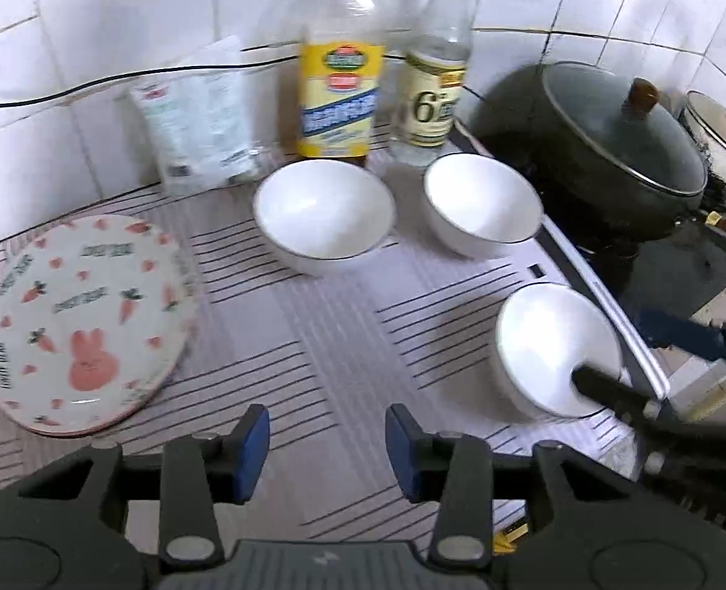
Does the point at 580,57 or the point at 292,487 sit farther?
the point at 580,57

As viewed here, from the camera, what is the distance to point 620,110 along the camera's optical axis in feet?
1.58

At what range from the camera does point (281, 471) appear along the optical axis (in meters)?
0.31

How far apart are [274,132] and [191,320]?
23.3 centimetres

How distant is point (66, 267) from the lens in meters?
0.34

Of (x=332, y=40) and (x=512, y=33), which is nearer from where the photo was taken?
(x=332, y=40)

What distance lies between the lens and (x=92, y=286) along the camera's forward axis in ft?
1.12

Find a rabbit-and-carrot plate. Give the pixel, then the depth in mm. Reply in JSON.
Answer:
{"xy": [89, 322], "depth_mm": 327}

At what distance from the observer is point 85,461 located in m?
0.08

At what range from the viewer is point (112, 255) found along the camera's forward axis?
35.5cm

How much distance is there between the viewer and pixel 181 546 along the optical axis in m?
0.06

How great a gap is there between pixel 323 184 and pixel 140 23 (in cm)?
22.4

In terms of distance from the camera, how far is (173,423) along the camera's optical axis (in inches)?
12.43

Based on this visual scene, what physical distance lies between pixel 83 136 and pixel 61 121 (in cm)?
3.0

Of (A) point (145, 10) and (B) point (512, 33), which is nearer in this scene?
(A) point (145, 10)

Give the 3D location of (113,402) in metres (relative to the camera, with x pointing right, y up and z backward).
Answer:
(-0.181, -0.078, -0.299)

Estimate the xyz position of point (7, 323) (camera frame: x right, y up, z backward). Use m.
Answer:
(-0.292, -0.021, -0.302)

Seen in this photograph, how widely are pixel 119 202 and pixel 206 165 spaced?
102mm

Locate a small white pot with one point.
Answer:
(725,137)

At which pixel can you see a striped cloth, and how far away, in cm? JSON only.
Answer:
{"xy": [317, 347], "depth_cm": 36.9}
